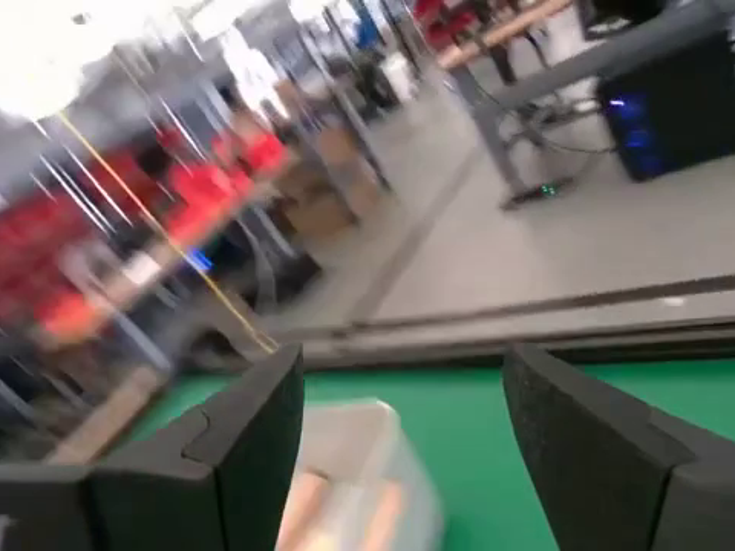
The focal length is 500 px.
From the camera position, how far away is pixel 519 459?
32.4 centimetres

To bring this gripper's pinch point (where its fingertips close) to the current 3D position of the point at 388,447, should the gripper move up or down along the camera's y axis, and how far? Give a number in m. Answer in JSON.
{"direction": "down", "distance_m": 0.076}

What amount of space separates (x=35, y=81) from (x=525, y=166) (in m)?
3.50

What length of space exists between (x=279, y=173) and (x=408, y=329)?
4.775 feet

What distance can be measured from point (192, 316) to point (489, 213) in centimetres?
233.6

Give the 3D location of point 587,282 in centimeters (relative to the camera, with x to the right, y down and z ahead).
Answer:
(82.8, 2.7, 190.0)

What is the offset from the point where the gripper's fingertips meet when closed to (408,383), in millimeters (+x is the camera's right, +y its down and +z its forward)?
(30, 79, 348)

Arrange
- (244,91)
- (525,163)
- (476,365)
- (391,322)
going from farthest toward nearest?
1. (244,91)
2. (525,163)
3. (391,322)
4. (476,365)

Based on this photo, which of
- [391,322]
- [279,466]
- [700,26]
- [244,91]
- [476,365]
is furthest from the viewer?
[244,91]

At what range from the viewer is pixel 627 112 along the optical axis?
2100 millimetres

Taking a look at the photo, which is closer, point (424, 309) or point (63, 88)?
point (424, 309)

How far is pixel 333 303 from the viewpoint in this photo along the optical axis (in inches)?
116.84

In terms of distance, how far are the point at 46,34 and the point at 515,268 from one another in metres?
3.67

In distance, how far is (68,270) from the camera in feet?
8.23

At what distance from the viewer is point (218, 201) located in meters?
2.80

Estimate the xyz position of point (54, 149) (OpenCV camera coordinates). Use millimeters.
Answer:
(-2352, -949, 3668)

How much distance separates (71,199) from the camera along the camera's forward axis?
3761 mm

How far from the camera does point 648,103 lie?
2050 mm

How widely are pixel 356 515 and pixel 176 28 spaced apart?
431.4 centimetres

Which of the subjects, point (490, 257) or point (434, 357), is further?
point (490, 257)

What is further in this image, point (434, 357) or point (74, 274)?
point (74, 274)

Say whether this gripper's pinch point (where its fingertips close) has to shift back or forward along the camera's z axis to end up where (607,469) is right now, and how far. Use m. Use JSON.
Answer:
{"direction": "back", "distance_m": 0.039}

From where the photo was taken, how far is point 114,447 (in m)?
0.65

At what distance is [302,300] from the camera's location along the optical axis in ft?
10.70

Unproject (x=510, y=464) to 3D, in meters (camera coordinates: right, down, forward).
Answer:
(0.093, 0.123, 0.326)

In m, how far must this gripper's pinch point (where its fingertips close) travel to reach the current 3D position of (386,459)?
0.18

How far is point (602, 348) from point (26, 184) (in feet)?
14.10
